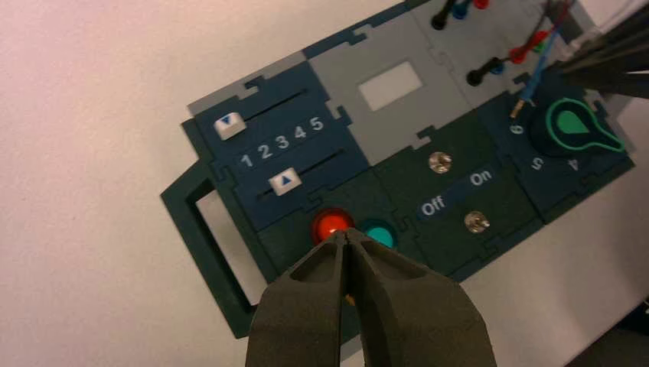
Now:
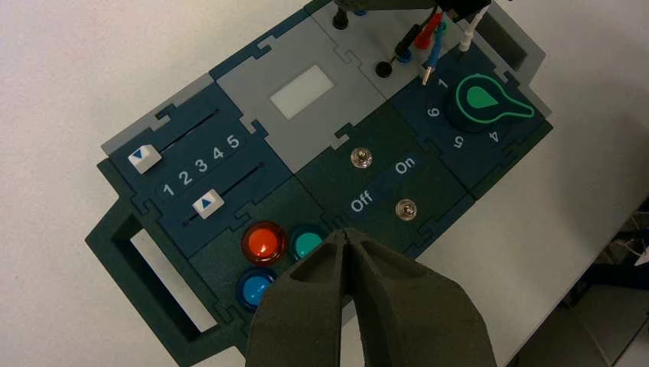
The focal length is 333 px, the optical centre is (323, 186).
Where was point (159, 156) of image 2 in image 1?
[244, 126]
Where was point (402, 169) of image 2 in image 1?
[478, 181]
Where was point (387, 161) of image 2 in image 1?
[464, 170]
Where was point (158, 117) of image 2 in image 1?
[246, 86]
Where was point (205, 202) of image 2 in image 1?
[285, 180]
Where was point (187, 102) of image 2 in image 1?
[276, 76]
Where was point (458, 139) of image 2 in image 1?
[536, 161]
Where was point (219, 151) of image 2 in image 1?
[302, 130]
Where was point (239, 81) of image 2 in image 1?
[330, 64]
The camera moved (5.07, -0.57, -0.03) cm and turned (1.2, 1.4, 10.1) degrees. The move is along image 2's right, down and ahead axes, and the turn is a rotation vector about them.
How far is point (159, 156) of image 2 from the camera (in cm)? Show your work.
Match in image 1: (244, 126)
Lens distortion: small
With the camera's turn undone = (244, 126) rotated by (-1.2, -1.4, -10.1) degrees = (227, 148)
Disparity in x = 227 − 159 = 68 px
Pixels from centre = 227 − 323 = -96 px
Depth = (focal length × move right − pixels from centre × move ahead) ÷ disparity = (333 × 5.07 − (-96) × (-0.03)) ÷ 68 = (1688.31 − 2.88) ÷ 68 = 1685.43 ÷ 68 = 24.8 cm
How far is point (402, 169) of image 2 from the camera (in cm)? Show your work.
Match in image 1: (478, 181)
Lens distortion: small
With the camera's turn undone = (478, 181) rotated by (-1.2, -1.4, -10.1) degrees = (465, 162)
Disparity in x = 465 − 402 = 63 px
Pixels from centre = 465 − 323 = 142 px
Depth = (focal length × move right − pixels from centre × move ahead) ÷ disparity = (333 × 5.07 − 142 × (-0.03)) ÷ 63 = (1688.31 − (-4.26)) ÷ 63 = 1692.57 ÷ 63 = 26.9 cm
